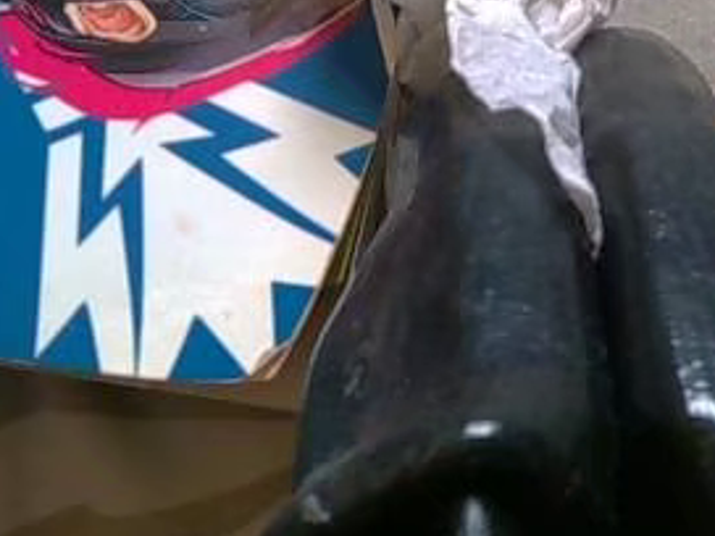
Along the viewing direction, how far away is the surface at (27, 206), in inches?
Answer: 4.4 inches
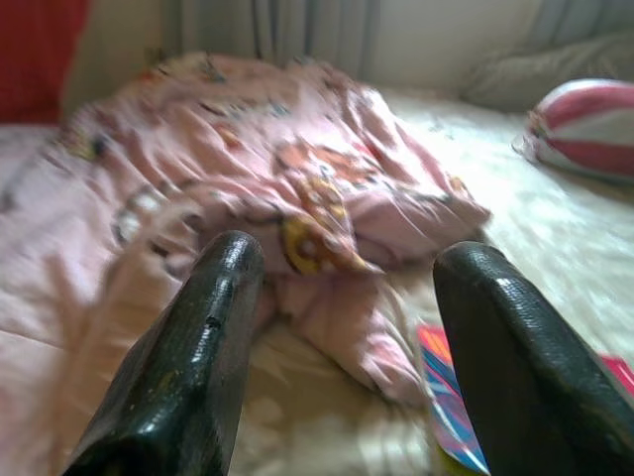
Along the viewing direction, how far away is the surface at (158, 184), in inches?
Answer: 22.0 inches
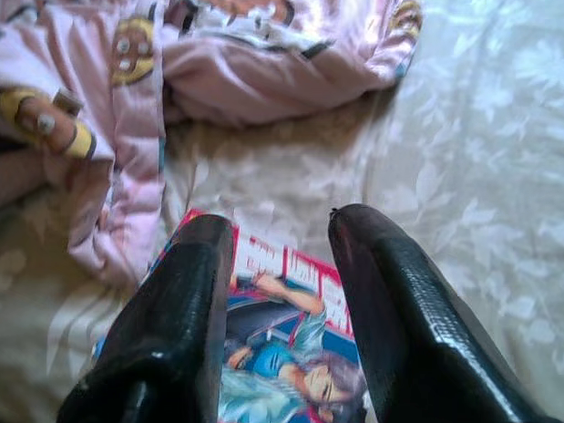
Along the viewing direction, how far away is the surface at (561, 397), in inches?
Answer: 11.3 inches
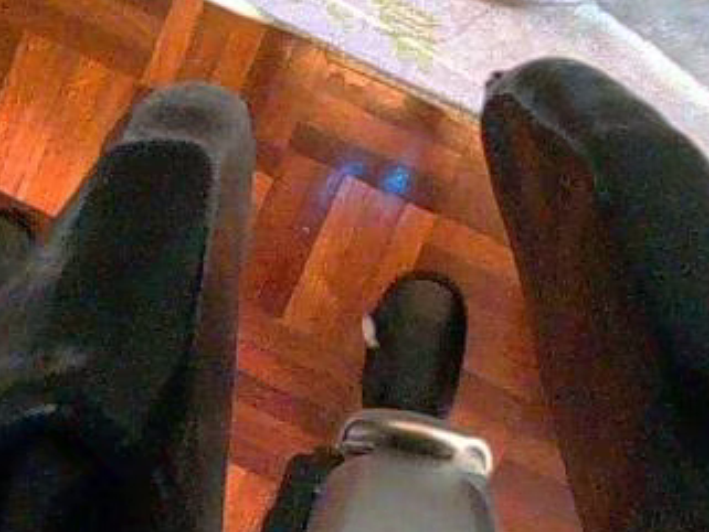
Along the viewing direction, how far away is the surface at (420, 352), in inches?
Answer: 27.1 inches
